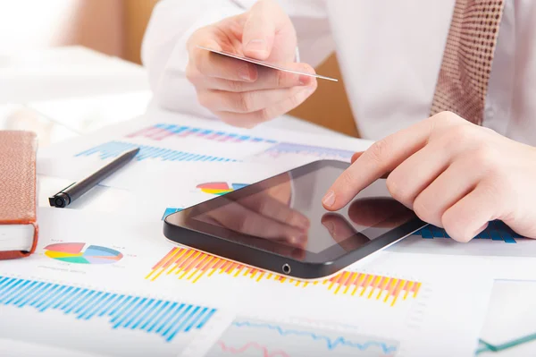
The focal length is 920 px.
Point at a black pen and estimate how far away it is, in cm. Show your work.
Pixel: (90, 181)
Endpoints: (50, 205), (138, 149)
Span in pixels = sqrt((138 - 50)**2 + (205 - 149)**2) = 104 px
Real span ~ 6.7 cm
Depth = focal length * real span / span in pixels = 920 * 6.7 / 104 = 59.3 cm
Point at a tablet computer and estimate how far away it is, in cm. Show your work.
Pixel: (294, 223)
Endpoints: (163, 228), (424, 223)
Span in pixels = sqrt((424 - 163)**2 + (228 - 223)**2) = 261 px
Real span ~ 14.8 cm
Depth = focal length * real span / span in pixels = 920 * 14.8 / 261 = 52.2 cm
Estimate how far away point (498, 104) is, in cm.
76.6
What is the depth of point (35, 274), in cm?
48.8
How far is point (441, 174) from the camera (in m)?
0.529
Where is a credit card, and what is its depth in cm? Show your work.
Pixel: (265, 63)
Endpoints: (197, 46), (337, 80)
Span in pixels = sqrt((337 - 197)**2 + (80 - 46)**2) = 144 px
Real span ~ 9.0 cm
Depth = focal length * real span / span in pixels = 920 * 9.0 / 144 = 57.5 cm
